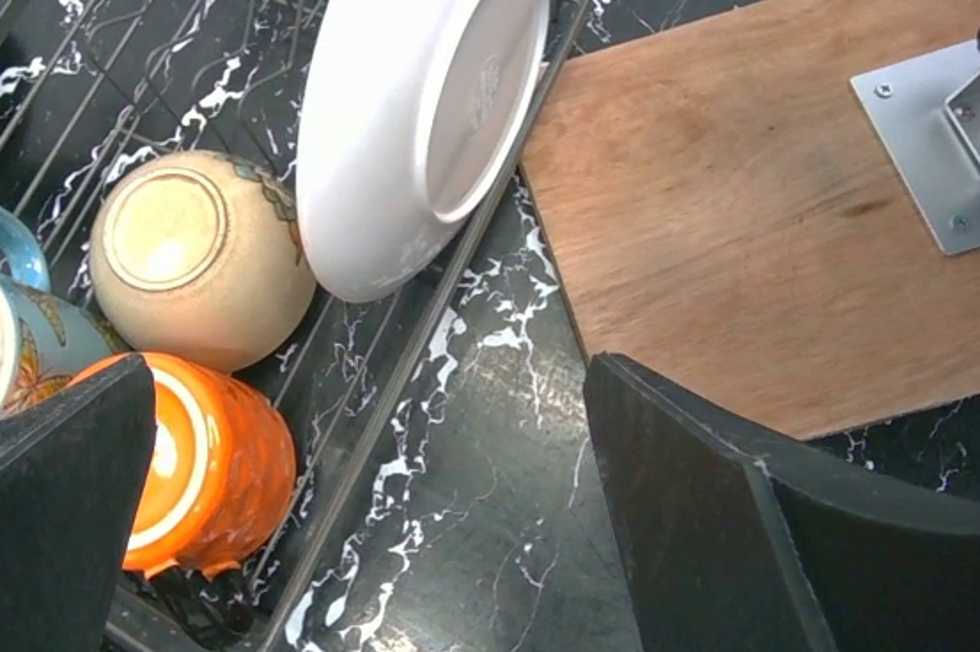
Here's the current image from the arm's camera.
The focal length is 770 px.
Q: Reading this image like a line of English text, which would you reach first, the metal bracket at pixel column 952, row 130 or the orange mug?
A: the orange mug
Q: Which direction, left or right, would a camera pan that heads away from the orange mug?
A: right
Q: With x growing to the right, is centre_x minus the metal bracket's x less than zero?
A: yes
